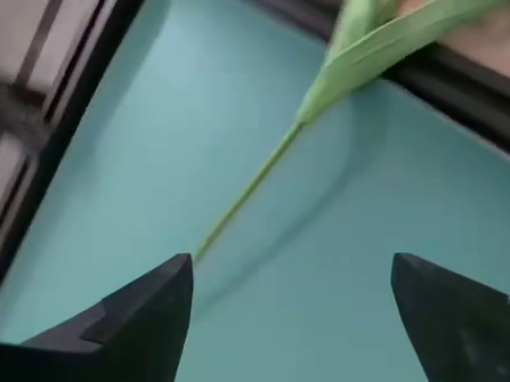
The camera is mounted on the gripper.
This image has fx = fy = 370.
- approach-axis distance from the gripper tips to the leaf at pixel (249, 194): 111 mm.
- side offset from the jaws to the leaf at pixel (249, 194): 21 mm to the left.
